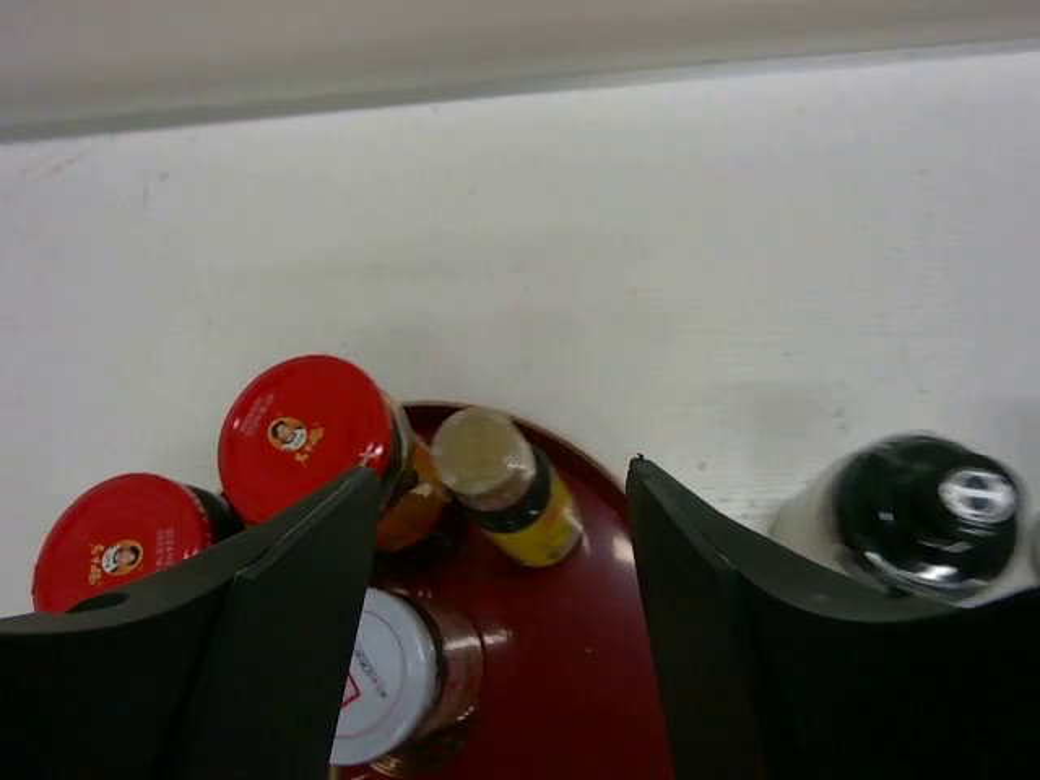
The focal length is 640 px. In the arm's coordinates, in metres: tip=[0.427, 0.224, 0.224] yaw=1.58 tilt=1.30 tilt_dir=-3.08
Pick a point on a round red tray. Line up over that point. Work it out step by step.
Round red tray: at (569, 707)
Where the gripper would land: (583, 587)
Gap right in the image ≈ -0.010 m
Gap up in the image ≈ -0.056 m
Image right, in the arm's axes = (cos(yaw), sin(yaw)) = (cos(1.58), sin(1.58)) = (-0.009, 1.000)
Image up, in the arm's axes = (-sin(yaw), cos(yaw)) = (-1.000, -0.009)
Move = gap right · image right + gap up · image up = -0.010 · (-0.009, 1.000) + (-0.056) · (-1.000, -0.009) = (0.056, -0.009) m
New position = tip + move = (0.427, 0.224) + (0.056, -0.009) = (0.483, 0.215) m
Distance to move = √(0.056² + (-0.009)²) = 0.057 m
Lined up before the move (within 0.02 m)? 0.057 ≥ 0.02, so no
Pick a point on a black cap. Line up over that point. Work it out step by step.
Black cap: at (927, 507)
Where the gripper would land: (583, 587)
Gap right in the image ≈ 0.119 m
Gap up in the image ≈ 0.004 m
Image right, in the arm's axes = (cos(yaw), sin(yaw)) = (cos(1.58), sin(1.58)) = (-0.009, 1.000)
Image up, in the arm's axes = (-sin(yaw), cos(yaw)) = (-1.000, -0.009)
Move = gap right · image right + gap up · image up = 0.119 · (-0.009, 1.000) + 0.004 · (-1.000, -0.009) = (-0.005, 0.119) m
New position = tip + move = (0.427, 0.224) + (-0.005, 0.119) = (0.422, 0.343) m
Distance to move = √((-0.005)² + 0.119²) = 0.119 m
Lined up before the move (within 0.02 m)? 0.119 ≥ 0.02, so no
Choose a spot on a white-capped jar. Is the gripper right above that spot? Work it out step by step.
White-capped jar: at (416, 665)
Where the gripper would land: (583, 587)
Gap right in the image ≈ -0.053 m
Gap up in the image ≈ -0.039 m
Image right, in the arm's axes = (cos(yaw), sin(yaw)) = (cos(1.58), sin(1.58)) = (-0.009, 1.000)
Image up, in the arm's axes = (-sin(yaw), cos(yaw)) = (-1.000, -0.009)
Move = gap right · image right + gap up · image up = -0.053 · (-0.009, 1.000) + (-0.039) · (-1.000, -0.009) = (0.039, -0.053) m
New position = tip + move = (0.427, 0.224) + (0.039, -0.053) = (0.466, 0.171) m
Distance to move = √(0.039² + (-0.053)²) = 0.066 m
Lined up (within 0.02 m)? 0.066 ≥ 0.02, so no
